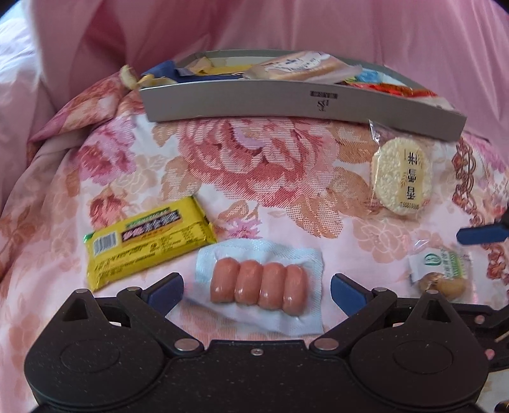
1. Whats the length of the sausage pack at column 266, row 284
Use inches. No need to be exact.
3 inches
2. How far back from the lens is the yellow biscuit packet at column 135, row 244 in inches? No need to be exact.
6 inches
